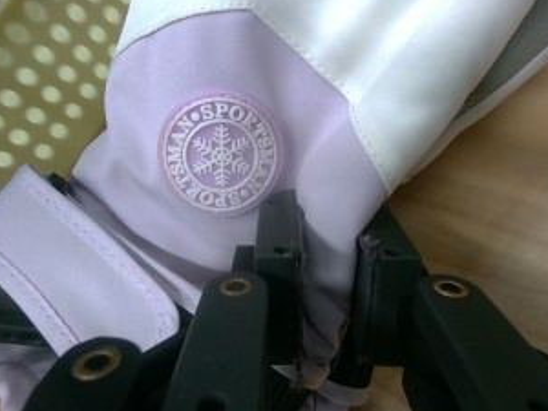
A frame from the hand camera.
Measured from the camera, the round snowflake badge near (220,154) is 89 millimeters away.
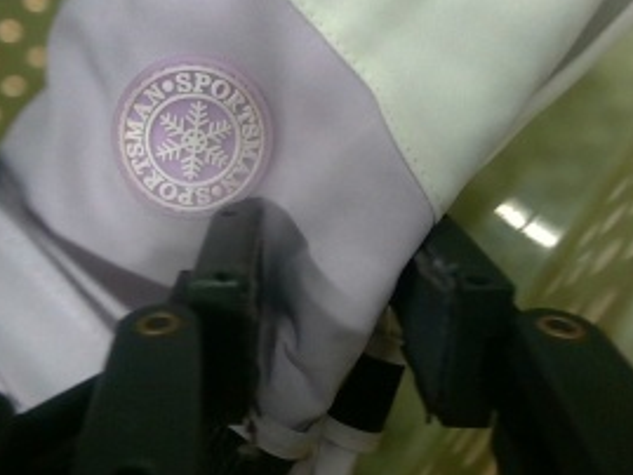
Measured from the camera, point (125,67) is 92 millimeters away.
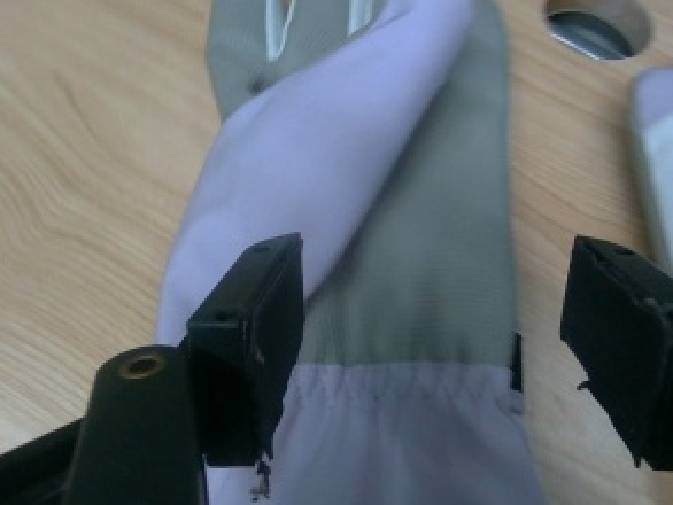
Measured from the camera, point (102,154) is 184 millimeters away.
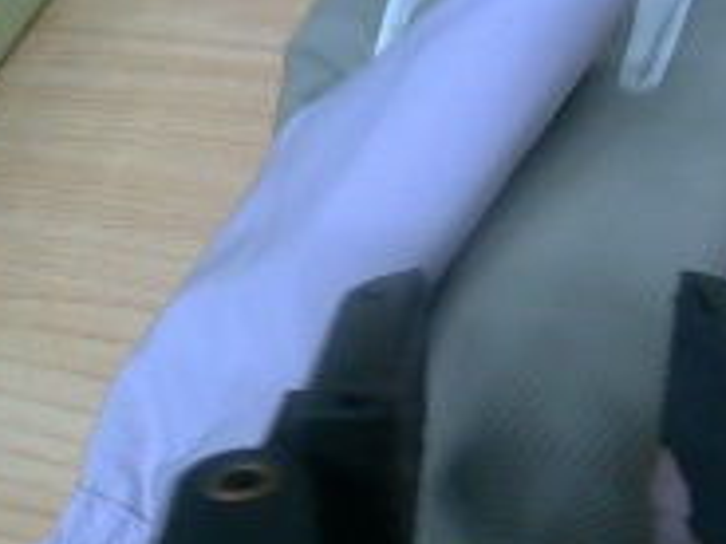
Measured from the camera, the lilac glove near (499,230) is 140 millimeters away.
